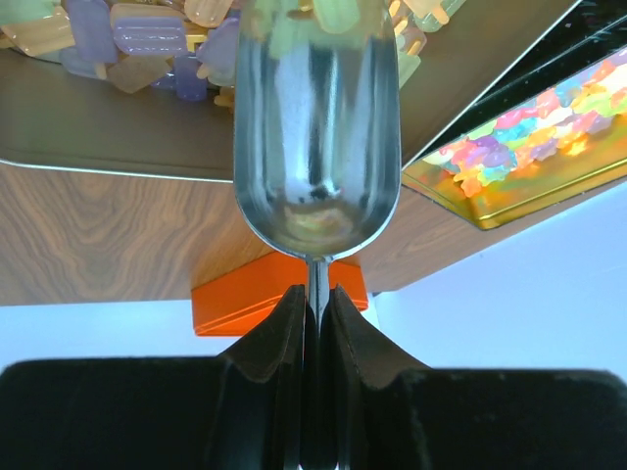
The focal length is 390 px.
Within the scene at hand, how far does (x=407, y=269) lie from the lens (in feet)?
2.051

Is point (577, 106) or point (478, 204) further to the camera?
point (478, 204)

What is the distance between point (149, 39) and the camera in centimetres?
17.0

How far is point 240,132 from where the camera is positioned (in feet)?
0.392

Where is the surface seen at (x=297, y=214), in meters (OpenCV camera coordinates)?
(-0.007, -0.008, 0.119)

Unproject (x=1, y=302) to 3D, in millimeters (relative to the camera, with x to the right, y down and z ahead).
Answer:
(-369, 70, 439)

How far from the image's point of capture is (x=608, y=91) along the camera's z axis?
0.247 metres

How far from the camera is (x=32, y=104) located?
153 millimetres

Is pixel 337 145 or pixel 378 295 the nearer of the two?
pixel 337 145

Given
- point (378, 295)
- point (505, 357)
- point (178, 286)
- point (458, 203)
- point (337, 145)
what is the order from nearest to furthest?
point (337, 145), point (458, 203), point (178, 286), point (505, 357), point (378, 295)

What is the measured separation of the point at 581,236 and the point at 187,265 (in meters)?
0.486

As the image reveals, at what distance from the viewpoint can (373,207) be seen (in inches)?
4.82

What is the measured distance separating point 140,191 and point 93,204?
0.039 meters

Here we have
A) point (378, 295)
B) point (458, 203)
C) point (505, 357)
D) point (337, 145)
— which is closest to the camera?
point (337, 145)

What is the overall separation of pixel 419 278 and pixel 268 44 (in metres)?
0.634

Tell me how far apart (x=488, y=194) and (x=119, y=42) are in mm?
299

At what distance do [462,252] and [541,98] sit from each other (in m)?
0.375

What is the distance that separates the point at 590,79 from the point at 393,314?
0.592m

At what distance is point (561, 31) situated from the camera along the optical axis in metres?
0.162

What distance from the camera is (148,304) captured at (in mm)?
575

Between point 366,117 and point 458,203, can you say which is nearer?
point 366,117

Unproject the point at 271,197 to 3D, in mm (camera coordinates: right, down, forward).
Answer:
(-15, -14, 119)

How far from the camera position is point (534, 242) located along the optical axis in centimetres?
53.7
